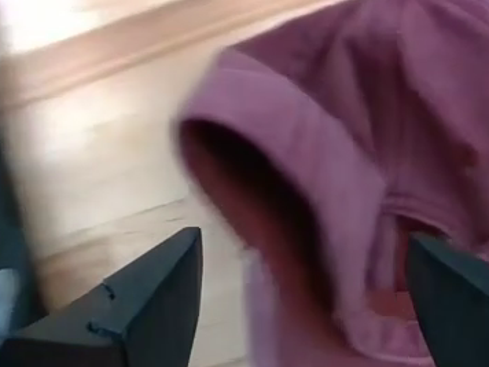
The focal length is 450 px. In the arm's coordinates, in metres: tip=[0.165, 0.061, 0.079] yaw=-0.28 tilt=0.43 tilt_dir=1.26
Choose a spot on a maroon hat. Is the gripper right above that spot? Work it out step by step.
Maroon hat: at (471, 156)
Going straight down, the gripper lands at: (302, 242)
Offset right in the image ≈ 0.063 m
Offset up in the image ≈ 0.028 m
Image right, in the arm's axes = (cos(yaw), sin(yaw)) = (cos(-0.28), sin(-0.28)) = (0.961, -0.276)
Image up, in the arm's axes = (-sin(yaw), cos(yaw)) = (0.276, 0.961)
Move = offset right × image right + offset up × image up = 0.063 × (0.961, -0.276) + 0.028 × (0.276, 0.961) = (0.068, 0.010) m
Goal = tip + move = (0.165, 0.061) + (0.068, 0.010) = (0.233, 0.071) m
Distance to move = √(0.068² + 0.010²) = 0.069 m
Lined up (within 0.02 m)? 0.069 ≥ 0.02, so no
